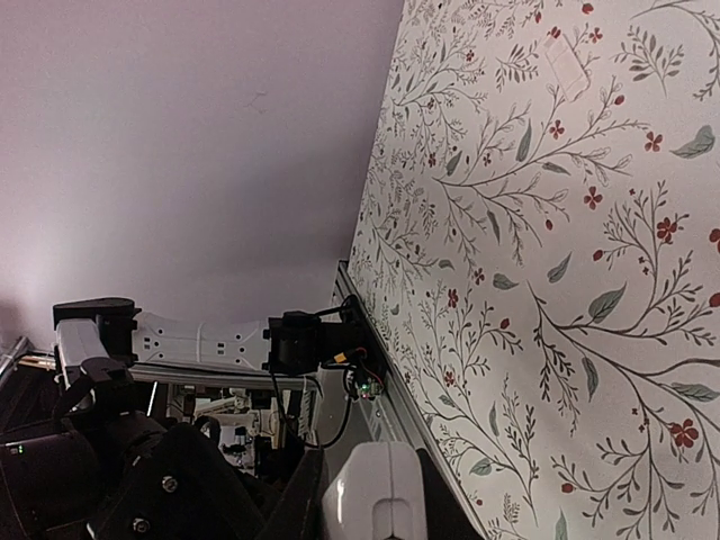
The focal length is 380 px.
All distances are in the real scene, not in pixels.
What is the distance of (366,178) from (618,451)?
617 millimetres

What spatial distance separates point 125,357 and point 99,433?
28.7cm

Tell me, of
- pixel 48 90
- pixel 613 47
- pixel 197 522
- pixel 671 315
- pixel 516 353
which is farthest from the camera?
pixel 48 90

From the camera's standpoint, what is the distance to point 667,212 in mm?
154

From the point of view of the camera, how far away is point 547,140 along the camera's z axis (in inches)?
9.69

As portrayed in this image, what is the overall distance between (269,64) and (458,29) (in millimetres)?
344

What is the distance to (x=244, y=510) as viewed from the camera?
0.110 metres

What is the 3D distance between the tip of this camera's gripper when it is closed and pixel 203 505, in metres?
0.075

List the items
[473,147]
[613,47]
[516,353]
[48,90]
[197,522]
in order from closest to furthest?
1. [197,522]
2. [613,47]
3. [516,353]
4. [473,147]
5. [48,90]

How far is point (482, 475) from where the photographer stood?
280mm

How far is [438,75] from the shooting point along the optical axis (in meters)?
0.416

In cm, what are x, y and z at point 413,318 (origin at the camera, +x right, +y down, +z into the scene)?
(5.9, 5.8, 43.8)

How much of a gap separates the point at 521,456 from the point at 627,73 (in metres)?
0.267

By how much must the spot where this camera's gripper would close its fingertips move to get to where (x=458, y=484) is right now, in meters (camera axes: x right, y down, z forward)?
(0.088, 0.146, 0.216)

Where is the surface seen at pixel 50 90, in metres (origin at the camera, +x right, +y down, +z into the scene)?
(-0.559, -0.319, 0.478)

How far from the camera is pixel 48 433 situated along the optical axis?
0.179m

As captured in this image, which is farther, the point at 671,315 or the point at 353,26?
the point at 353,26

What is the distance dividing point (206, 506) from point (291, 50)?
2.132ft

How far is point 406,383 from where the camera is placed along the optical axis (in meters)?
0.437

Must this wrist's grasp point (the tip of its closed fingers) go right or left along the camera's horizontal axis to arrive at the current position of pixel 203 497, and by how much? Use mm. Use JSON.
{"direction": "left", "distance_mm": 61}

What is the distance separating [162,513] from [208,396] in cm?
134.4

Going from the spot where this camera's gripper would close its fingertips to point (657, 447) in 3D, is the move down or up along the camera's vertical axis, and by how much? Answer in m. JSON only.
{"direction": "down", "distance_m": 0.039}

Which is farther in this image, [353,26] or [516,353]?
[353,26]

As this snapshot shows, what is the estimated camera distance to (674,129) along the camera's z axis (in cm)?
14.7

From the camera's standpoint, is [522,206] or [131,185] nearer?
[522,206]

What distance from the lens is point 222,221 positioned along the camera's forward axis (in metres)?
0.676

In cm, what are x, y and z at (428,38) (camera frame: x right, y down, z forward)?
(8.8, -30.7, 44.5)
